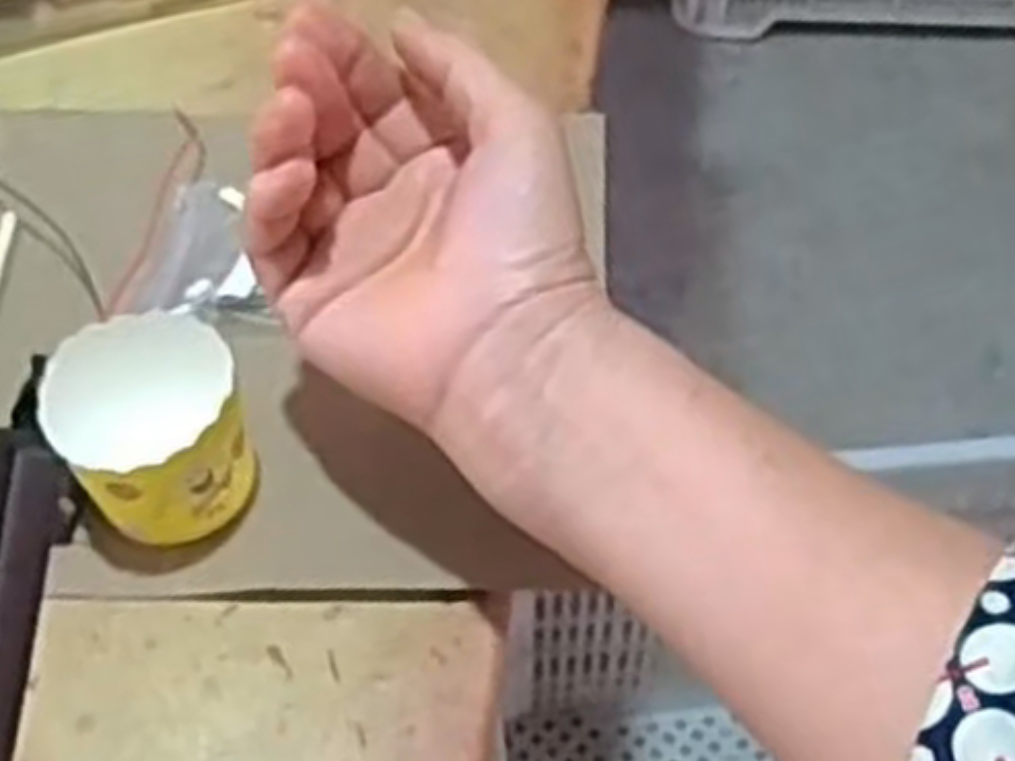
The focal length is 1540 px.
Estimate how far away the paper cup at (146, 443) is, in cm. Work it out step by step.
Opposite edges: (149, 310), (149, 546)
Physical span: about 7.2 cm
Span in the image = 546 - 310 = 236 px
Depth = focal length * physical span / span in the image = 1540 * 7.2 / 236 = 47.0 cm
